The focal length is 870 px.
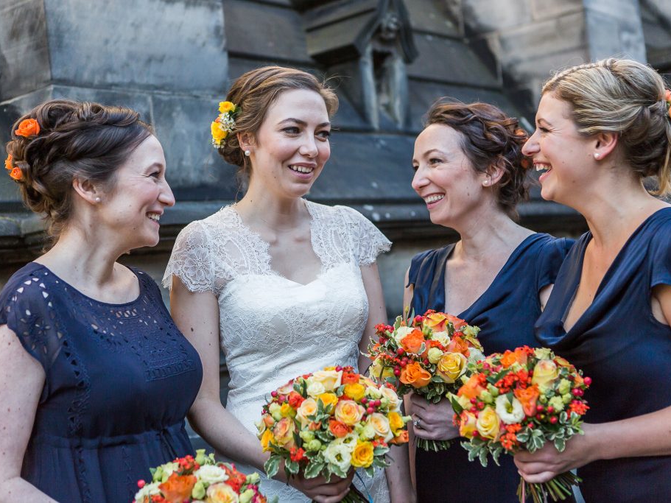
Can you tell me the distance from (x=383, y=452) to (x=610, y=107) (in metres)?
1.45

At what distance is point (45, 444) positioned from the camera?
9.20 feet

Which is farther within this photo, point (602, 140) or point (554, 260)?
point (554, 260)

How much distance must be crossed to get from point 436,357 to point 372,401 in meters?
0.38

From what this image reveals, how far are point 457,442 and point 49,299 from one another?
1.82m

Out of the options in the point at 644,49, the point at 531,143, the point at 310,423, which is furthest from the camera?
the point at 644,49

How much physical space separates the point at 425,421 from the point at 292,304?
2.38 feet

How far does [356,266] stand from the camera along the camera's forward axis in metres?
3.93

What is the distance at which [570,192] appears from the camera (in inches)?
126

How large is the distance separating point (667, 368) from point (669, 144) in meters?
0.82

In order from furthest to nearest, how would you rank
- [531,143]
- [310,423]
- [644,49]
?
1. [644,49]
2. [531,143]
3. [310,423]

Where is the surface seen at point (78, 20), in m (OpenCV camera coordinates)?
(-1.38, -1.24, 4.66)

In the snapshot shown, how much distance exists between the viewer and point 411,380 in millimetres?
3163

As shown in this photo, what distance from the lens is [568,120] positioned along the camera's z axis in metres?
3.17

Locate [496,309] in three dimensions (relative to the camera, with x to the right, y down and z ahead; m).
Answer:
(0.68, 0.25, 3.67)

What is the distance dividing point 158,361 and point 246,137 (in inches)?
49.3

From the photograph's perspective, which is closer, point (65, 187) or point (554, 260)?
point (65, 187)

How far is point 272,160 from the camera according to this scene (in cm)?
372

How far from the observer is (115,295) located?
312 centimetres

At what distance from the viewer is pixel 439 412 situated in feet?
10.9

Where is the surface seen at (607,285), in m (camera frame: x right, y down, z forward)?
(0.94, 0.12, 3.03)

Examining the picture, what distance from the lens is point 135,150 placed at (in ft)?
10.3

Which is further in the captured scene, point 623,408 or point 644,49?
point 644,49
